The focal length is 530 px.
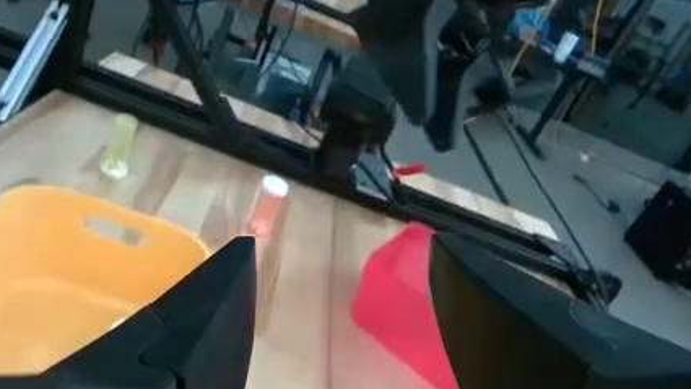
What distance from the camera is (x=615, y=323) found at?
0.075 m

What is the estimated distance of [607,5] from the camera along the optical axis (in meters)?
4.667

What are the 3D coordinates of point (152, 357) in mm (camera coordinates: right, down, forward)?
(-23, 19, 61)

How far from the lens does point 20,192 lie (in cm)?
33.6

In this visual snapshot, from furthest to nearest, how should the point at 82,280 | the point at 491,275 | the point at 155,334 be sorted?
1. the point at 82,280
2. the point at 491,275
3. the point at 155,334

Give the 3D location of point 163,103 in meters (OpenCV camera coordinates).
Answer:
(-0.236, -0.118, 0.669)

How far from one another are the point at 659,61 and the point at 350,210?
16.748 feet

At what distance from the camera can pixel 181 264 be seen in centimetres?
37.7

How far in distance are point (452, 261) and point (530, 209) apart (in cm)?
332.2

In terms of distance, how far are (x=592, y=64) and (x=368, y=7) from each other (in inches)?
173.49

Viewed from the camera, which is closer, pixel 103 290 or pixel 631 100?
pixel 103 290

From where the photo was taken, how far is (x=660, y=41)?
474.8 centimetres

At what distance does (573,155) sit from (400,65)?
4.980 m

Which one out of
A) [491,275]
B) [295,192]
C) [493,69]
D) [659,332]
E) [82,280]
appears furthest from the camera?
[659,332]

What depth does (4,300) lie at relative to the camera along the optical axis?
350mm

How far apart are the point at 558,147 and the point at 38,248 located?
500.7 cm

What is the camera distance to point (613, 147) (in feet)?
16.744

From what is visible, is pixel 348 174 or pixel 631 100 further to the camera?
pixel 631 100

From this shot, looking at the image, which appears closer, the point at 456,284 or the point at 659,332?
the point at 456,284

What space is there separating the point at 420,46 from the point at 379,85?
1.111 ft

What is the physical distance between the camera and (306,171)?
26.68 inches

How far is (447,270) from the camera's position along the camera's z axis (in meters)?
0.106

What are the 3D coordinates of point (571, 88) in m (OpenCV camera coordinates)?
(1.880, -0.888, 4.548)
